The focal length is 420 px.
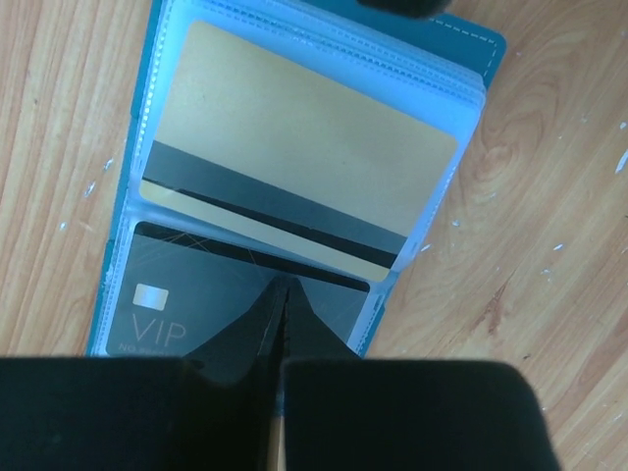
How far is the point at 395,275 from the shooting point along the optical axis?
0.490 ft

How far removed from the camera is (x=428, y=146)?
0.418 ft

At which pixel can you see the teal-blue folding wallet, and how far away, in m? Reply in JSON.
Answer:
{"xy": [479, 44], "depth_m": 0.129}

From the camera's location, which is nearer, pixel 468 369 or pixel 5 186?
pixel 468 369

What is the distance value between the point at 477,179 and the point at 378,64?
6.0 centimetres

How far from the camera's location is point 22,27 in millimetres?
118

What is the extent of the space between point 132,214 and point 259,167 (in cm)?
4.3

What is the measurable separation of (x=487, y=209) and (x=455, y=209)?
0.012m

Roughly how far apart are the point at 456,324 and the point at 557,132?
81 mm

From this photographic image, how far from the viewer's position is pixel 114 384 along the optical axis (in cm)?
3.2

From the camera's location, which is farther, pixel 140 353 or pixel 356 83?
pixel 140 353

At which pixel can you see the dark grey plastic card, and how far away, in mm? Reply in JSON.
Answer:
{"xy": [185, 288], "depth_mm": 143}

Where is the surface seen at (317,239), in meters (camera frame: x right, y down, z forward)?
(0.001, 0.001, 0.138)

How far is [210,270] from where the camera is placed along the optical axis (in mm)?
141

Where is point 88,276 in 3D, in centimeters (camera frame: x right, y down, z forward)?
(-8.0, 1.4, 14.7)

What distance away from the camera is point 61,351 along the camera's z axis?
0.154 meters

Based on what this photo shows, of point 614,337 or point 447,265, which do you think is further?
point 614,337

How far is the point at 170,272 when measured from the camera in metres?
0.140

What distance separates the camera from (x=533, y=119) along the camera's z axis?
5.81 inches
